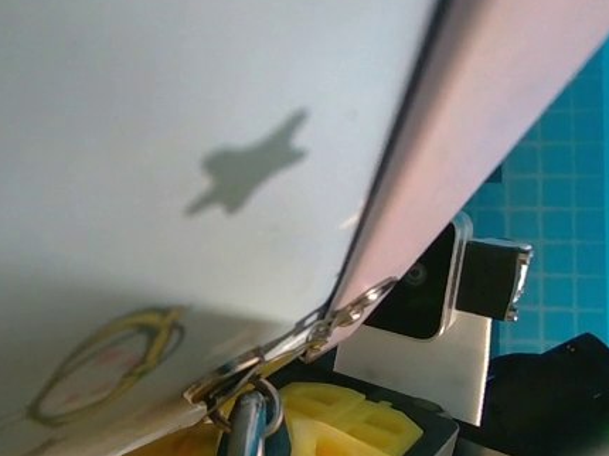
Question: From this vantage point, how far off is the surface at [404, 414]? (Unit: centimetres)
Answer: 14.9

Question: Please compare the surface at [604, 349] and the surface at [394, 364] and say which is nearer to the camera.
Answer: surface at [394, 364]

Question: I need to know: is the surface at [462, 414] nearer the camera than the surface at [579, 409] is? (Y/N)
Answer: Y

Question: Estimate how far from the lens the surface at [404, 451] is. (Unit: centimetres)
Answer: 13.0

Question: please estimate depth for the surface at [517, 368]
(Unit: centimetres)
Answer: 24.4

